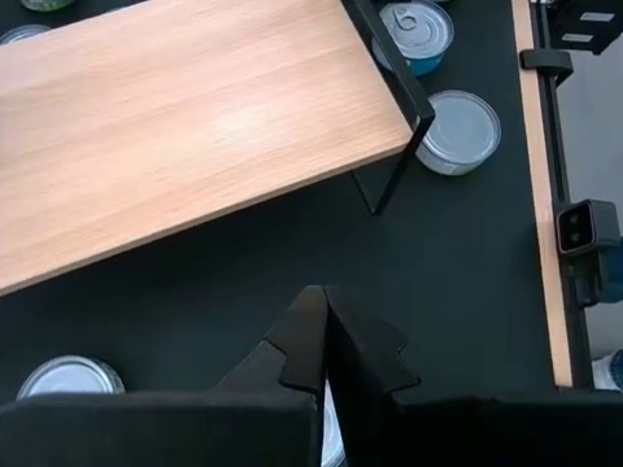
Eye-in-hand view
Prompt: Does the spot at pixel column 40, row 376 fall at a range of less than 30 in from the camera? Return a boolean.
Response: True

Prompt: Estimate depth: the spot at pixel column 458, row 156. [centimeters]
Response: 43.6 cm.

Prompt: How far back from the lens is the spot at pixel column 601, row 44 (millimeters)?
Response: 726 mm.

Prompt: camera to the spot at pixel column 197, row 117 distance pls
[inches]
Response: 11.9 in.

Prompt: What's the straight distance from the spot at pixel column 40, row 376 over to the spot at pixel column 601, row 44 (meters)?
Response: 0.916 m.

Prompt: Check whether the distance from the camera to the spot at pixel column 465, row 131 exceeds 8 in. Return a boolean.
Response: True

